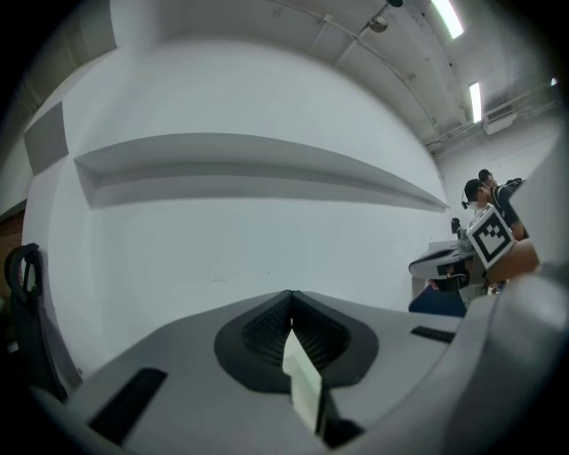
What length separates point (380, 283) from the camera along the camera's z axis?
2.262ft

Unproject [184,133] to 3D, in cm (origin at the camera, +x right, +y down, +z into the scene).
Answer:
(-29.6, -27.3, 28.4)

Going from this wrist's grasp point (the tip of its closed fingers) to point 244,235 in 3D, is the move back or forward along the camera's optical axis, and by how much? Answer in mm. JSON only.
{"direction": "forward", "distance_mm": 350}

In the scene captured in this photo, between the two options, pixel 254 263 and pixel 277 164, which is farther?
pixel 277 164

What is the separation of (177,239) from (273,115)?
0.548 metres

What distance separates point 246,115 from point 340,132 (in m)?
0.429

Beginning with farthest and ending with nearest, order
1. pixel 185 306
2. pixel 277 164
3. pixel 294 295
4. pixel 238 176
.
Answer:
1. pixel 277 164
2. pixel 238 176
3. pixel 185 306
4. pixel 294 295

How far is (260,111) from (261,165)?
0.210m

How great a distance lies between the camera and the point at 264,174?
52.6 centimetres

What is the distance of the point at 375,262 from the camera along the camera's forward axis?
0.694 m

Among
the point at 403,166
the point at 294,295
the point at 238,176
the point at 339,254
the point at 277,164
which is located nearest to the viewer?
the point at 294,295

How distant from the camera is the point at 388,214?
0.838m

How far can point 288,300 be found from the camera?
100 millimetres

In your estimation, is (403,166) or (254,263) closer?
(254,263)

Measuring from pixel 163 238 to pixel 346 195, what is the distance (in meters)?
0.832

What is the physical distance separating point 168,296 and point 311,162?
74.5cm

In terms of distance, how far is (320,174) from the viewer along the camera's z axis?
64.1 centimetres

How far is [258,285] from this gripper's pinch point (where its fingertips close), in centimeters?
38.4

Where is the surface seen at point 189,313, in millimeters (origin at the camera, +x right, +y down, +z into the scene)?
(-321, 284, 342)

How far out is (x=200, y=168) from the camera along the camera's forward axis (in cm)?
43.3

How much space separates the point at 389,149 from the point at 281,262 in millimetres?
1072

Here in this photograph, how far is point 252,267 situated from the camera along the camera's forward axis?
0.452m

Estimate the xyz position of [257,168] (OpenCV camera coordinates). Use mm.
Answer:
(-121, -245, 519)

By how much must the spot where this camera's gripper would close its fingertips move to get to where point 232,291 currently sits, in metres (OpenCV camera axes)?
(-0.192, 0.164, 0.300)

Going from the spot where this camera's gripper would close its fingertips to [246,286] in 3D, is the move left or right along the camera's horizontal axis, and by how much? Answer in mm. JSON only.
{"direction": "left", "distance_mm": 147}

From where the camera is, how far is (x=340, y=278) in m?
0.580

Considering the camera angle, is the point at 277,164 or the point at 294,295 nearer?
the point at 294,295
